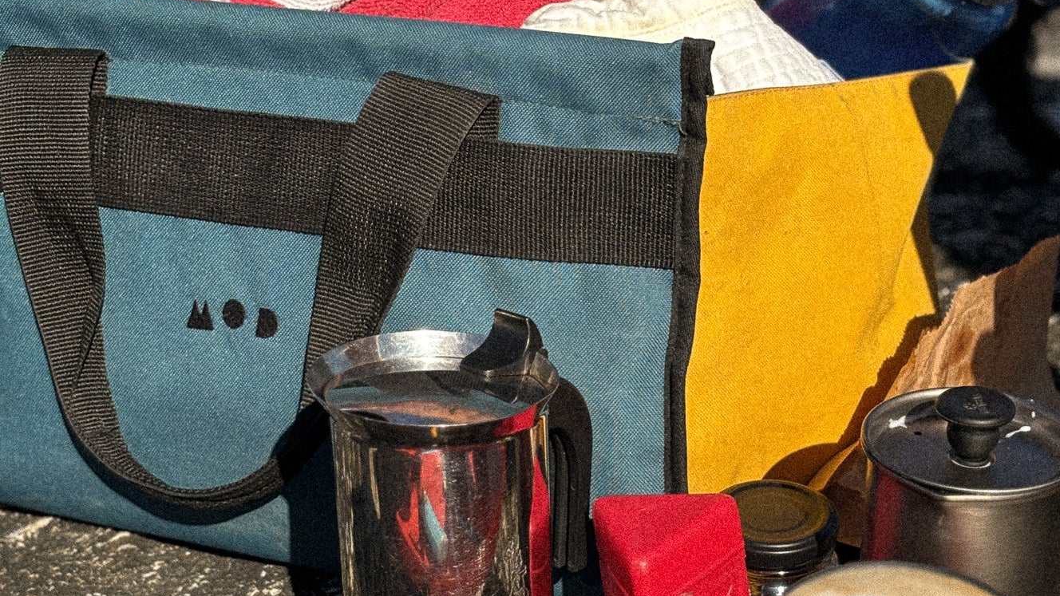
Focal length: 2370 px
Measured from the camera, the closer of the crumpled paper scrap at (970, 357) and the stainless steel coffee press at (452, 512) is the stainless steel coffee press.
